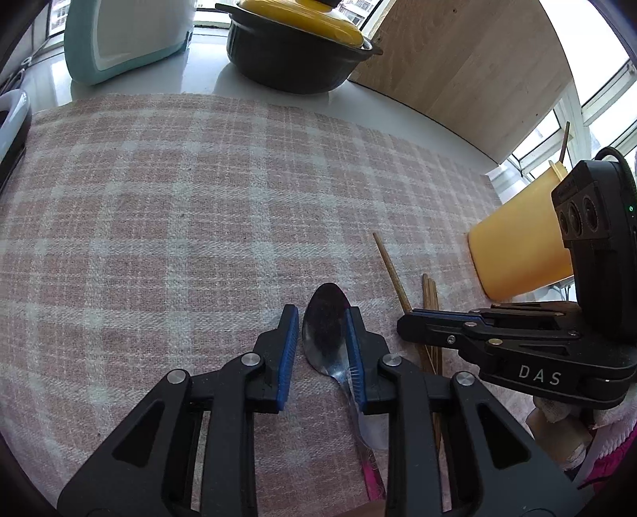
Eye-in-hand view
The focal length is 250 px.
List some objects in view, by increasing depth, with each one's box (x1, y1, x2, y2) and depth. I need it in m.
1. metal spoon: [302, 283, 386, 501], 0.126 m
2. black pot: [215, 4, 382, 94], 0.168 m

